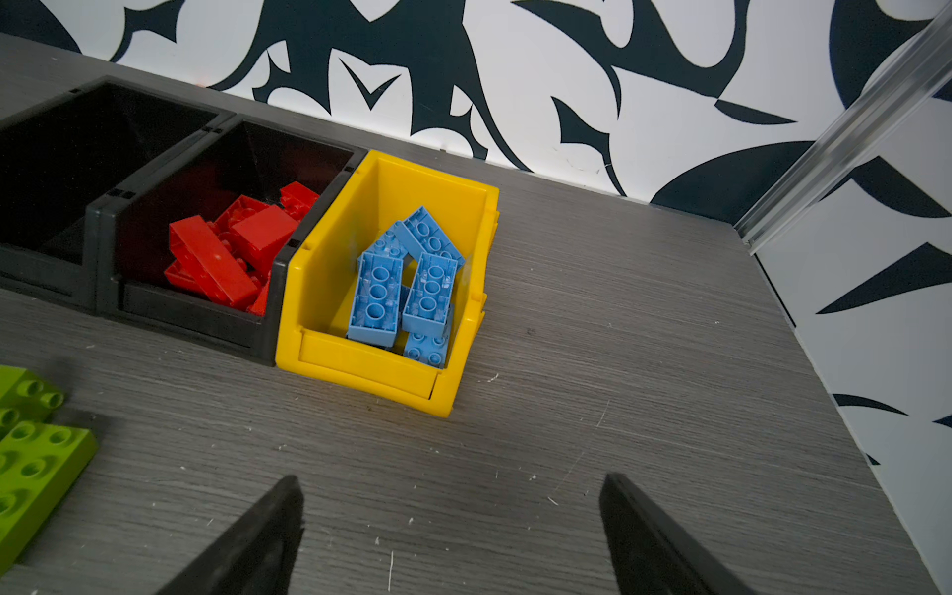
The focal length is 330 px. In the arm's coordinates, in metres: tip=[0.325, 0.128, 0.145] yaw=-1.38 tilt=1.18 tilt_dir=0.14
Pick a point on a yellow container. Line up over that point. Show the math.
Yellow container: pixel (361, 372)
Going straight down, the gripper lands at: (425, 552)
Error right in the picture ≈ -0.048 m
Error up in the picture ≈ 0.087 m
Picture right, in the arm's axes = (cos(yaw), sin(yaw)) = (cos(-1.38), sin(-1.38)) = (0.190, -0.982)
Picture up, in the arm's axes = (-sin(yaw), cos(yaw)) = (0.982, 0.190)
Move = error right * picture right + error up * picture up = -0.048 * (0.190, -0.982) + 0.087 * (0.982, 0.190) = (0.076, 0.064) m
Target = tip + move = (0.325, 0.128) + (0.076, 0.064) = (0.401, 0.192) m
Length of the move = sqrt(0.076^2 + 0.064^2) = 0.099 m
Lined up already (within 0.02 m)? 0.099 >= 0.02, so no
